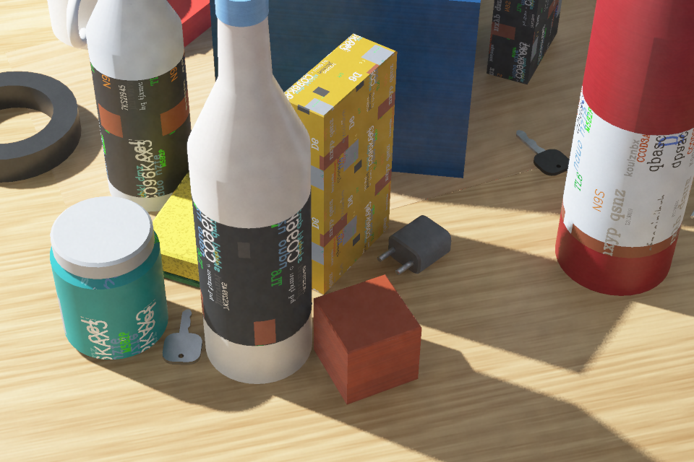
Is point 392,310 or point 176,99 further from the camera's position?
point 176,99

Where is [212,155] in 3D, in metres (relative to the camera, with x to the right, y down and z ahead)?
(-0.080, -0.045, 0.798)

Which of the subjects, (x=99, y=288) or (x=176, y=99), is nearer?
(x=99, y=288)

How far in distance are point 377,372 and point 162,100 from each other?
10.18 inches

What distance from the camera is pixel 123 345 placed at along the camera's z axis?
926 millimetres

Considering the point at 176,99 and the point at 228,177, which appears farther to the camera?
the point at 176,99

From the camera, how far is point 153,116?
0.987 meters

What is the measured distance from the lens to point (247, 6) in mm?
738

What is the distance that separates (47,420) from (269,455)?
0.503 feet

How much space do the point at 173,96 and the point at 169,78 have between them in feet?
0.058

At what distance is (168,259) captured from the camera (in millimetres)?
982

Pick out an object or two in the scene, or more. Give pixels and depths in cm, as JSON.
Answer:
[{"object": "jar", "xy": [108, 277], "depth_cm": 88.2}]

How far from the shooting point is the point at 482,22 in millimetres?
1241

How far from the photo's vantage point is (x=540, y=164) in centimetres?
109.2

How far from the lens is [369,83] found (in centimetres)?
90.6

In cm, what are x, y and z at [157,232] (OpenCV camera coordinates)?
(-14.1, 0.1, 99.4)

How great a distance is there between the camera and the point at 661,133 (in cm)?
88.3

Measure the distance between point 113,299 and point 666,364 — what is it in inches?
15.28
